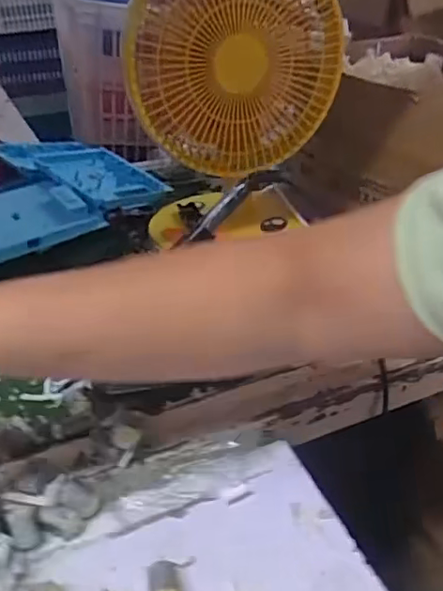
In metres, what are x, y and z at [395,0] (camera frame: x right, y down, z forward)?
(0.373, -0.626, 1.256)

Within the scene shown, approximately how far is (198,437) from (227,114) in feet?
1.058

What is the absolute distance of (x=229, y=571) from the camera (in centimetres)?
36.6

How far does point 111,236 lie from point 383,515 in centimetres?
67.3

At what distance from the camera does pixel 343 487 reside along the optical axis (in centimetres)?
99.6

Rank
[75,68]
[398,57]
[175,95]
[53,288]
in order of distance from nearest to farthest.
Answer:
[53,288] < [175,95] < [398,57] < [75,68]

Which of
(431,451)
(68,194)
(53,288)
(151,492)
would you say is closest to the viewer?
(53,288)

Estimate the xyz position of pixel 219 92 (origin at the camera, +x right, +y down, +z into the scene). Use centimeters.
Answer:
(-0.2, -19.6, 57.3)

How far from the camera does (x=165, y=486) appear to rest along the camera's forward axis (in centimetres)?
42.3

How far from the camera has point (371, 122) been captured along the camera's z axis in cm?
67.5

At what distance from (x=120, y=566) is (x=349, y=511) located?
71.1 centimetres

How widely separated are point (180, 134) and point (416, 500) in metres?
0.749

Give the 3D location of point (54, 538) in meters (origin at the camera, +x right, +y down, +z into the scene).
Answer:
(-0.113, 0.166, 0.388)

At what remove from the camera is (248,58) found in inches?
22.55

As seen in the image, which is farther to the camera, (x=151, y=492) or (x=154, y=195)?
(x=154, y=195)

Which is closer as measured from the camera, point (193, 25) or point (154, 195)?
point (193, 25)

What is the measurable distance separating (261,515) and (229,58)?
418mm

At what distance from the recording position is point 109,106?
1.351 m

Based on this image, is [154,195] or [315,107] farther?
[154,195]

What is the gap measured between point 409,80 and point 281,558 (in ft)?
2.206

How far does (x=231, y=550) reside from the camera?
1.241 feet

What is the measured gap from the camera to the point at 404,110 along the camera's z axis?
64.3cm

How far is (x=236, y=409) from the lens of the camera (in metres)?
0.465
